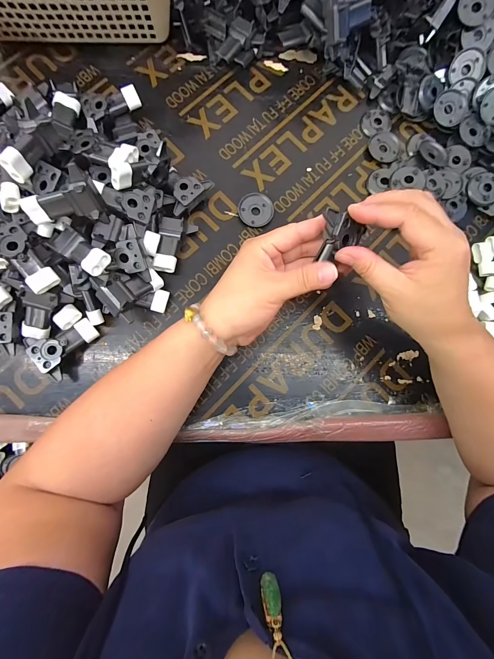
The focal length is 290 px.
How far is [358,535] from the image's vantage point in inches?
9.21

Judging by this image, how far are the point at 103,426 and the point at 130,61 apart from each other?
17.89 inches

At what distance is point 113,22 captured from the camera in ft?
1.152

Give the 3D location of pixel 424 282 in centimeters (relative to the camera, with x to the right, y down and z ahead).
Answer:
(13.9, -3.7, 23.0)

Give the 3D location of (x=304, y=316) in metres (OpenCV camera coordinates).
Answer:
(0.070, -0.016, 0.360)

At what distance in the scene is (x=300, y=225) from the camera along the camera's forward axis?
26.1cm

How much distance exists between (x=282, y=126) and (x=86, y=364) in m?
0.387

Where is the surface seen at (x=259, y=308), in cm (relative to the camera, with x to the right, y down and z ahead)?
(1.1, -1.8, 25.2)

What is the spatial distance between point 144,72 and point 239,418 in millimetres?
459

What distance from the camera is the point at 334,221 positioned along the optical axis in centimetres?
24.7

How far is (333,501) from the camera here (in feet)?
0.904

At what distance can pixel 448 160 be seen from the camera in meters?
0.384

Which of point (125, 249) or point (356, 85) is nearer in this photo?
point (125, 249)

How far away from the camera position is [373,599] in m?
0.188

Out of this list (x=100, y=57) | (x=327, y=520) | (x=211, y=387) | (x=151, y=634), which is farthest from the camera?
(x=100, y=57)

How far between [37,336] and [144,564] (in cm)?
24.7

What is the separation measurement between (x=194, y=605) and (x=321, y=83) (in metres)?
0.573

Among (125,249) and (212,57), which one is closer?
(125,249)

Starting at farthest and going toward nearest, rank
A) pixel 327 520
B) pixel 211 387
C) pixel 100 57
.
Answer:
1. pixel 100 57
2. pixel 211 387
3. pixel 327 520

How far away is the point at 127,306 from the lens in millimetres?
299

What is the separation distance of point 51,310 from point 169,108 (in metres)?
0.295

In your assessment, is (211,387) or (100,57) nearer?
(211,387)

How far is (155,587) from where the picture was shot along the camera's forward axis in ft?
0.666
